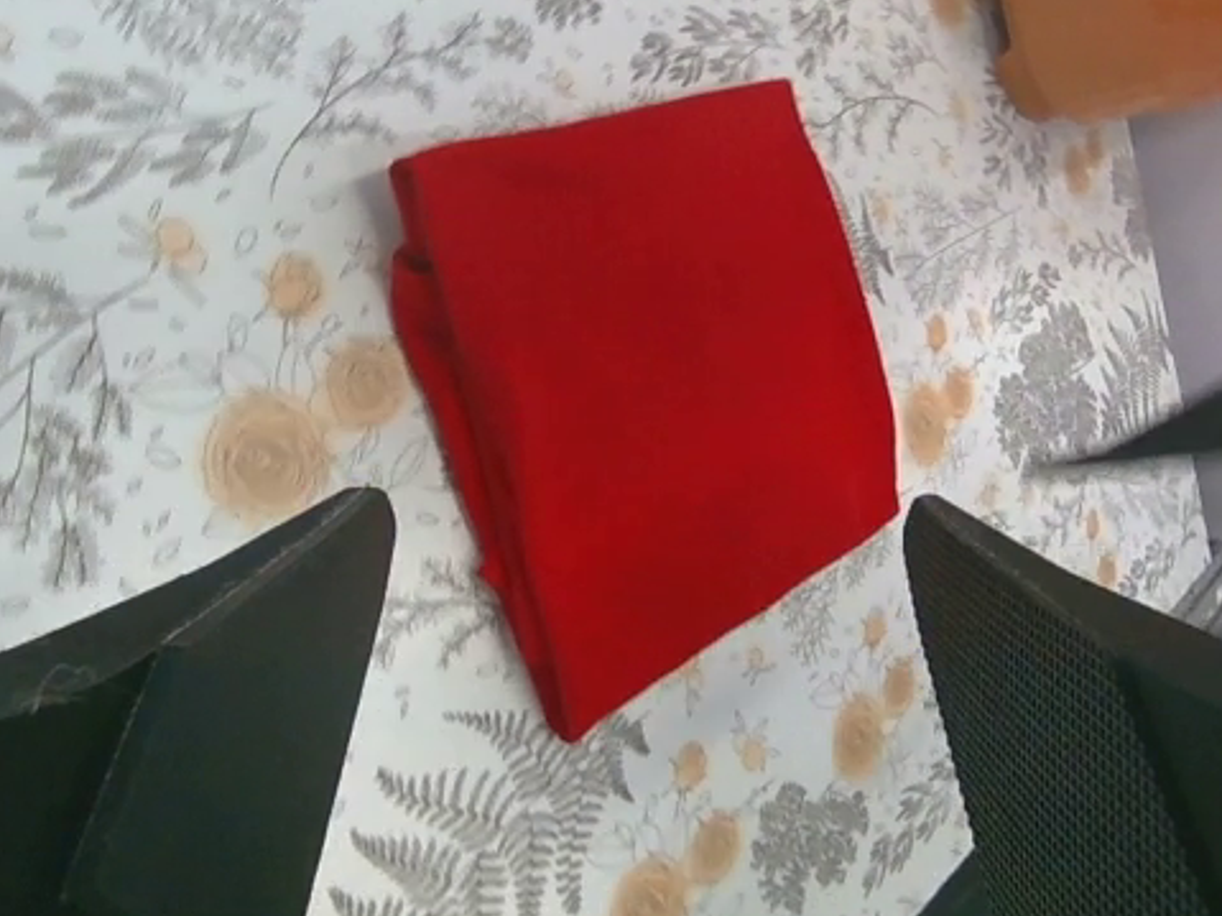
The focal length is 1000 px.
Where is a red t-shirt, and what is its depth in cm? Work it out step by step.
Location: (644, 384)
Edges: (566, 125), (740, 624)
Size in pixels = sqrt((740 - 566)^2 + (624 - 125)^2) = 528 px
Actual size: about 21.1 cm
Distance = focal length * actual size / size in pixels = 1000 * 21.1 / 528 = 40.0 cm
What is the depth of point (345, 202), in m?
0.334
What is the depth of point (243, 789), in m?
0.100
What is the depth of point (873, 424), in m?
0.483
